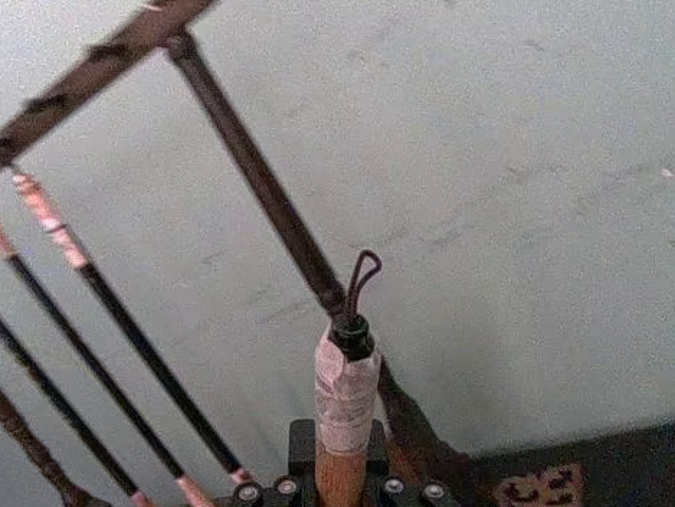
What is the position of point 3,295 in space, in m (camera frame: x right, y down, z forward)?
(-0.304, 0.039, 0.499)

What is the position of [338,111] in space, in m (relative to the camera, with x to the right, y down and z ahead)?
(0.001, -0.082, 0.330)

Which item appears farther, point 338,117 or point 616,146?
point 338,117

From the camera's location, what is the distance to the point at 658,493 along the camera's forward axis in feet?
1.05

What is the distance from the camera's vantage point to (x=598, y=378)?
364 millimetres

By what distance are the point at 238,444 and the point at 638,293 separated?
1.122ft

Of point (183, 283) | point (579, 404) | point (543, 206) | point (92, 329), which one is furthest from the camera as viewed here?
point (92, 329)

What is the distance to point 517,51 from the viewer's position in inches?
11.39

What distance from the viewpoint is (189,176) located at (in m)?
0.38

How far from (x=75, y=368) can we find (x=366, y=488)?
0.45 metres

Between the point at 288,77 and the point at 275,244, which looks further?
the point at 275,244

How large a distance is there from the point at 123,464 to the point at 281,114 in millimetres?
416

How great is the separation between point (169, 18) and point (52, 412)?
48.6 cm

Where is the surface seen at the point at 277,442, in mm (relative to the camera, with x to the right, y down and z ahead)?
(-52, 162, 482)

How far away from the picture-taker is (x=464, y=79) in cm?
30.3

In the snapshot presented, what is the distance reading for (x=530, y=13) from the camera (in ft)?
0.92

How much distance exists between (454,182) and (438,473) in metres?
0.16

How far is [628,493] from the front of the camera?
13.00 inches

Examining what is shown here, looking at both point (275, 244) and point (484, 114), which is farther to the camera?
point (275, 244)

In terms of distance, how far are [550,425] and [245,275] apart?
0.23 m

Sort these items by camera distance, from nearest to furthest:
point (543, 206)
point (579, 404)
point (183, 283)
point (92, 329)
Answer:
point (543, 206)
point (579, 404)
point (183, 283)
point (92, 329)

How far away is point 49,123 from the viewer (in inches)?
9.87

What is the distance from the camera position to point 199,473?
52.9 cm
